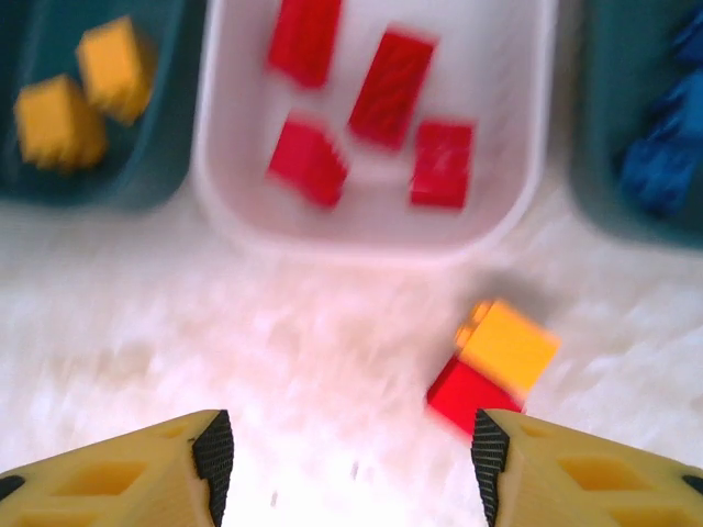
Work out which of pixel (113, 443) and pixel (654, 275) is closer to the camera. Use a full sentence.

Between pixel (654, 275) and pixel (113, 443), the nearer to the camera turns out to be pixel (113, 443).

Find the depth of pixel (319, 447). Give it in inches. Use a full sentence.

Seen from the camera, pixel (319, 447) lies at a depth of 10.1 inches.

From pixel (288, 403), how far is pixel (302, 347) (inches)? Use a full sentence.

Measured in 3D, the distance from pixel (288, 403) to pixel (302, 347) is 1.4 inches.

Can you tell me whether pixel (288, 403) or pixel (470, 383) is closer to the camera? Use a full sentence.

Of the two, pixel (288, 403) and pixel (470, 383), the one nearest the camera is pixel (470, 383).

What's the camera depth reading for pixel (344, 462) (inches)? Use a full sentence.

From the viewpoint of this photo, pixel (344, 462) is 10.0 inches away.

